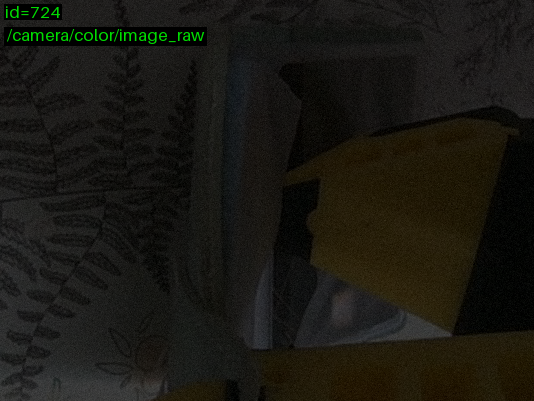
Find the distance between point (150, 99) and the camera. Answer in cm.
16.8
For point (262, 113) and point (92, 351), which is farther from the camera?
point (92, 351)
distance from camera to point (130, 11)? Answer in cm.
16.0
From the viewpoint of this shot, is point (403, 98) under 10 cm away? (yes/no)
No.
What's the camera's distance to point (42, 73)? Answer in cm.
14.9
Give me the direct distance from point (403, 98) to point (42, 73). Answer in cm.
11.2
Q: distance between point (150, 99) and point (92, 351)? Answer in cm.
6.5
